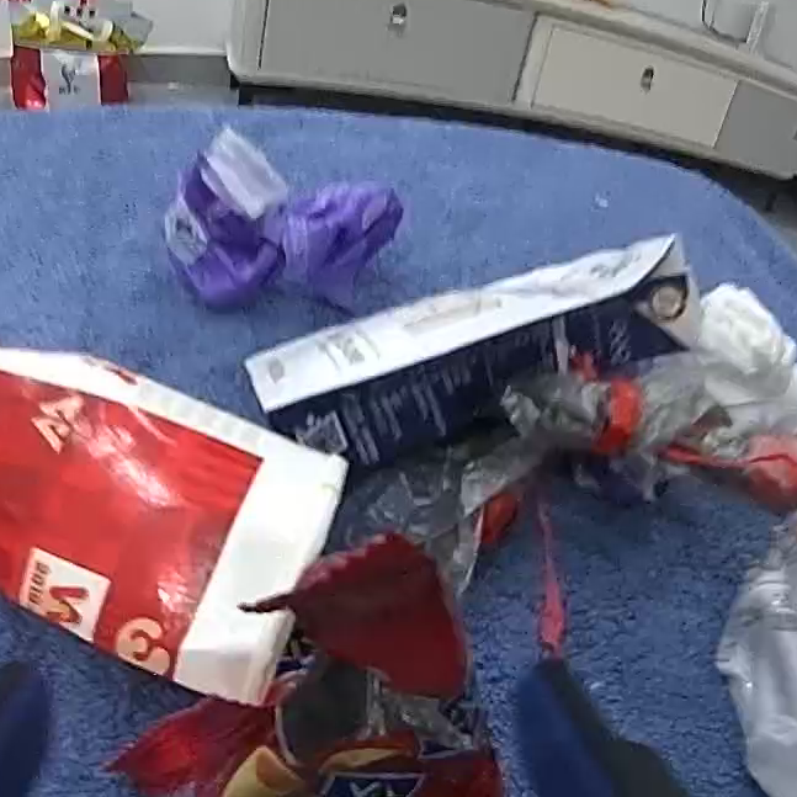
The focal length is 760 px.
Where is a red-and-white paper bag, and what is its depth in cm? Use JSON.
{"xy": [97, 500], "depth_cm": 15.5}
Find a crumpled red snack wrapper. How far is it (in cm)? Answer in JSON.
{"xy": [345, 781], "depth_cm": 12.0}
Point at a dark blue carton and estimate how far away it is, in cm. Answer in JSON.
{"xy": [456, 364], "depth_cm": 19.6}
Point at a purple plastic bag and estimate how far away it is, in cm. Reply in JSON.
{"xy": [270, 228], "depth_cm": 25.0}
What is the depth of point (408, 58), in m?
1.448
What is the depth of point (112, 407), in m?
0.167
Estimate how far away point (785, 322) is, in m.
0.324
